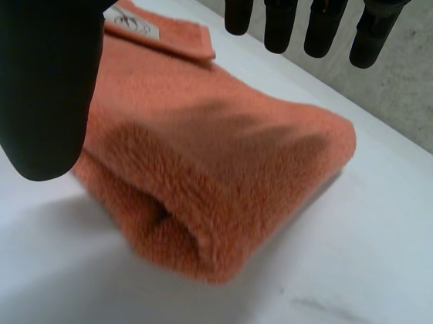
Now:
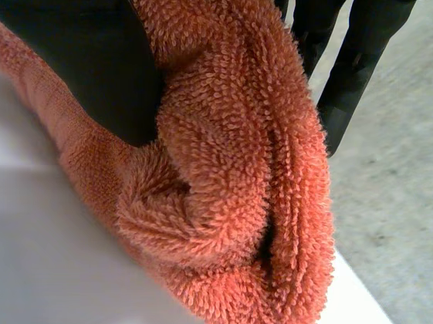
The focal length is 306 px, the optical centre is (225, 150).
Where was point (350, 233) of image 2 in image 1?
[409, 112]
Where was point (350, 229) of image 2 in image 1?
[408, 108]
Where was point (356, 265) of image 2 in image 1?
[423, 141]
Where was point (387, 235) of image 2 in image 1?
out of view
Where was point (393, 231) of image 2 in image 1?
out of view
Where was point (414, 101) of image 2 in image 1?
out of view
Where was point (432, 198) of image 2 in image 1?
out of view
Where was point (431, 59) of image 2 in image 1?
out of view
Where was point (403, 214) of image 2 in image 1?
out of view
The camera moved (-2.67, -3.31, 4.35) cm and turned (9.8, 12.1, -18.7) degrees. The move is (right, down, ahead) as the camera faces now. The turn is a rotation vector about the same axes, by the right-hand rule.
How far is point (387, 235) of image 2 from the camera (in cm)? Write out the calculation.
Match in image 1: out of view, so can't triangulate
Depth by eye: about 53.0 cm
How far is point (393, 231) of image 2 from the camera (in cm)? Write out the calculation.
Match in image 1: out of view, so can't triangulate
Depth by eye: about 52.7 cm
